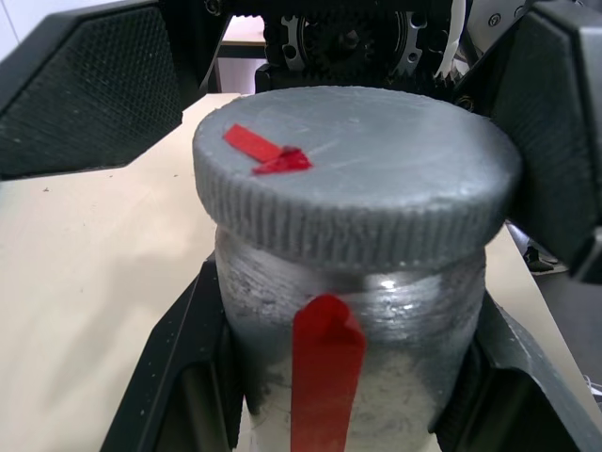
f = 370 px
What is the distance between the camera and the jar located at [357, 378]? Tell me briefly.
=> Somewhere near 2.3 inches.
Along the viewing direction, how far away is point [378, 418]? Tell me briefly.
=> Its depth is about 2.4 inches.
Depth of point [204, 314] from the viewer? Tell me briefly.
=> Roughly 2.5 inches from the viewpoint.
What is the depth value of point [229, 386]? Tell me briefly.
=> Around 2.6 inches.
